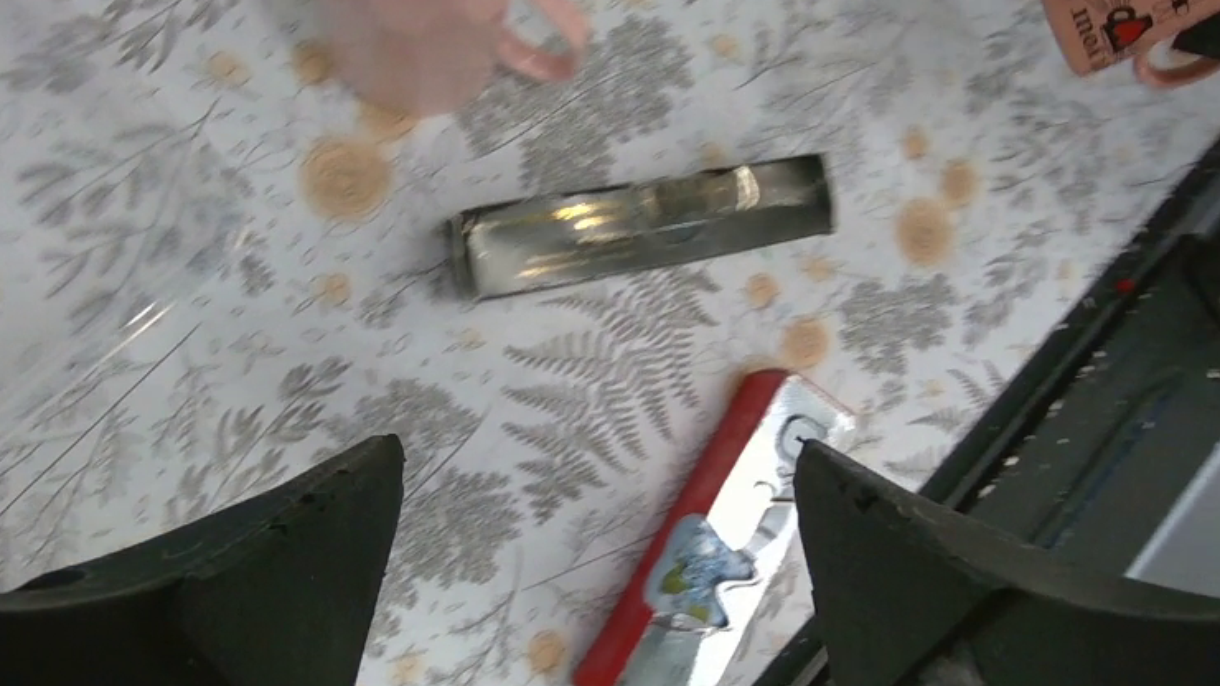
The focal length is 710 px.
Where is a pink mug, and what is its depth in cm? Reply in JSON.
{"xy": [422, 37], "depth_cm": 26.8}
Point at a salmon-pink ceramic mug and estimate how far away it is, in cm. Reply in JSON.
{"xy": [1121, 4], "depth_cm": 25.5}
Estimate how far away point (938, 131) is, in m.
0.428
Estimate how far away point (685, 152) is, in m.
0.380
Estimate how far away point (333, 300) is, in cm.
32.9
